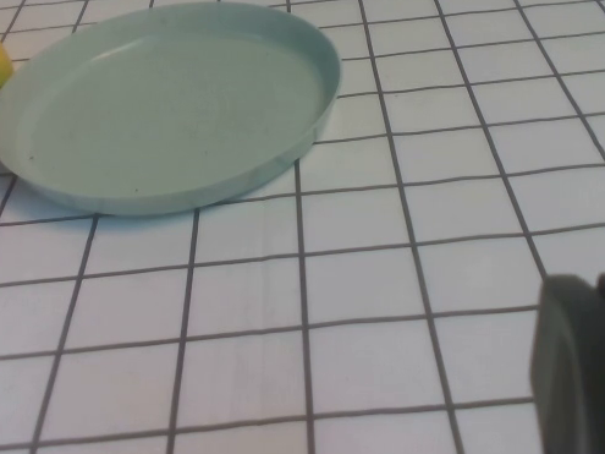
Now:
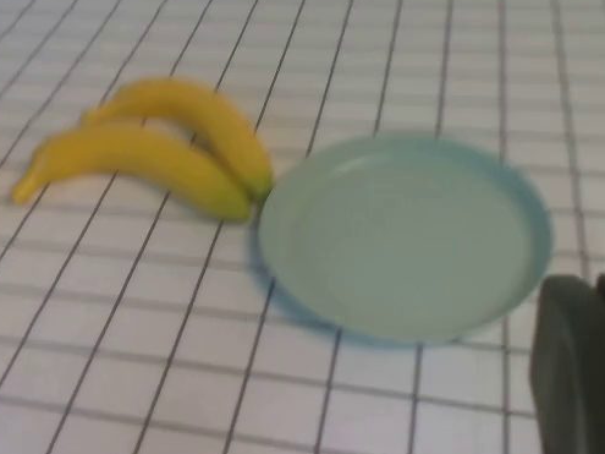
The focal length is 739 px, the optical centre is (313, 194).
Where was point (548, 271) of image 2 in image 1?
[344, 115]
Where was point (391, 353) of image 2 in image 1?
[161, 226]
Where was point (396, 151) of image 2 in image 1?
[167, 31]
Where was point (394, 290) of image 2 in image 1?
[164, 162]
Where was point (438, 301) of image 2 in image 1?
[217, 163]
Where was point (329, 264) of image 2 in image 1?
[84, 150]
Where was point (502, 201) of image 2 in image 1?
[289, 58]
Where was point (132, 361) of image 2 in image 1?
out of view
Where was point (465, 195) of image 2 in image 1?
[247, 60]
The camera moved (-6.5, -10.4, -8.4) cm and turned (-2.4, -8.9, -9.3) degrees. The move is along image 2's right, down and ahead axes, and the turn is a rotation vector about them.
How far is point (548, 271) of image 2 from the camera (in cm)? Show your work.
Same point in image 1: (344, 115)
Lens distortion: small
With the camera's turn undone = (344, 115) rotated by (2.4, 8.9, 9.3) degrees = (476, 97)
Disparity in y = 97 - 271 = -174 px
Pixels from centre = 97 - 194 = -97 px
Depth = (focal length · move down - pixels from centre · move ahead) / disparity = (739 · (-10.4) - (-97) · (-8.4)) / (-174) = (-7685.6 - 814.8) / (-174) = -8500.4 / (-174) = 48.9 cm
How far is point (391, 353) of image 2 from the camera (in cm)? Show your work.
Same point in image 1: (161, 226)
Lens distortion: small
With the camera's turn undone = (161, 226) rotated by (2.4, 8.9, 9.3) degrees = (277, 179)
Disparity in y = 179 - 353 = -174 px
Pixels from centre = 179 - 194 = -15 px
Depth = (focal length · move down - pixels from centre · move ahead) / disparity = (739 · (-10.4) - (-15) · (-8.4)) / (-174) = (-7685.6 - 126) / (-174) = -7811.6 / (-174) = 44.9 cm
